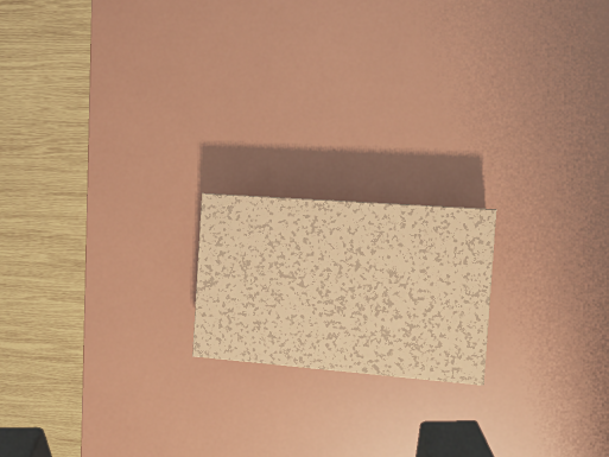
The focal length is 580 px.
**please estimate depth for the box at (x=346, y=286)
[1] 38cm
[2] 126cm
[3] 69cm**
[1] 38cm

**The spot at (x=115, y=106) is it farther from camera than the spot at (x=16, y=281)?
[1] Yes
[2] No**
[2] No

**What's the distance to the spot at (x=297, y=133) from the camera position?
[1] 43cm
[2] 187cm
[3] 89cm**
[1] 43cm

**depth of the spot at (x=575, y=329)
[1] 23cm
[2] 39cm**
[2] 39cm

**Distance of the spot at (x=527, y=356) from the lens?
[1] 9cm
[2] 19cm
[3] 40cm**
[3] 40cm

**In three-dimensional space, how far apart are the box at (x=346, y=286) and the spot at (x=575, y=329)?
[1] 28cm
[2] 16cm**
[2] 16cm

**I want to know how far the spot at (x=62, y=325) is from the camera.
[1] 49cm
[2] 170cm
[3] 113cm
[4] 75cm**
[3] 113cm

